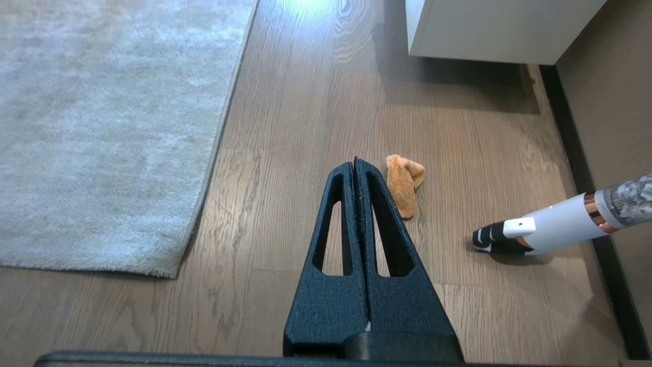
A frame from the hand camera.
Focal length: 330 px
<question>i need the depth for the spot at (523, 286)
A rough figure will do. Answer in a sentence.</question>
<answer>The depth of the spot at (523, 286) is 27 in.</answer>
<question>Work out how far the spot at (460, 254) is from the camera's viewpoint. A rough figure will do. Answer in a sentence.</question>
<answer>In camera coordinates, the spot at (460, 254) has a depth of 28 in.</answer>
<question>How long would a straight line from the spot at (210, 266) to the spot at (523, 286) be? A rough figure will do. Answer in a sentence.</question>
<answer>The distance from the spot at (210, 266) to the spot at (523, 286) is 26 in.</answer>
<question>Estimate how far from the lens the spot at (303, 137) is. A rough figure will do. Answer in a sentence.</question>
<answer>The spot at (303, 137) appears at a camera distance of 33 in.</answer>
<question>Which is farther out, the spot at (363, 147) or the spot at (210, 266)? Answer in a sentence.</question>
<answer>Of the spot at (363, 147) and the spot at (210, 266), the more remote from the camera is the spot at (363, 147).</answer>
